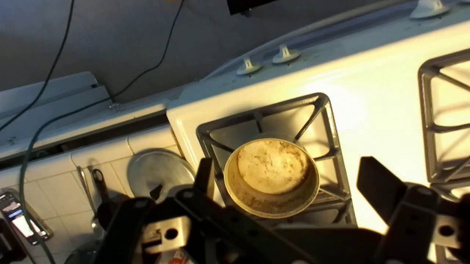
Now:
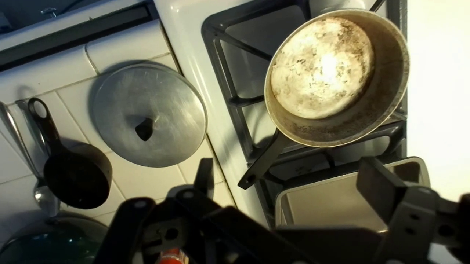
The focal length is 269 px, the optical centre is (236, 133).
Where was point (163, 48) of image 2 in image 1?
[172, 141]
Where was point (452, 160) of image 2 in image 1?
hidden
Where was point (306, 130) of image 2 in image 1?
[261, 203]
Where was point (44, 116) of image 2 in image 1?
[100, 179]
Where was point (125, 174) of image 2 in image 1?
hidden
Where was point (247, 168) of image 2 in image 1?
hidden
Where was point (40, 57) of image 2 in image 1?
[104, 139]
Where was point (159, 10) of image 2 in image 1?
[169, 120]
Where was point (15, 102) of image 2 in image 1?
[87, 167]
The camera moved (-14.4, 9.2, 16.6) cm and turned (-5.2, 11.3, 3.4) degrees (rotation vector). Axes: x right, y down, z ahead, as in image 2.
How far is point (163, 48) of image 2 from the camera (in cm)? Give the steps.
Same point in image 1: (172, 141)
Lens distortion: small
With the camera's turn undone = (172, 141) rotated by (5.2, -11.3, -3.4) degrees = (112, 122)
Disparity in y = 122 - 48 = 74 px
Pixels from centre = 122 - 133 = -11 px
Depth = (focal length * move down - pixels from centre * move ahead) / disparity = (269 * 9.2 - (-11) * 16.6) / 74 = (2474.8 - (-182.6)) / 74 = 2657.4 / 74 = 35.9 cm
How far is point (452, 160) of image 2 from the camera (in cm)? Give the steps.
Same point in image 1: hidden, so can't triangulate
Depth by eye ~ 46.7 cm
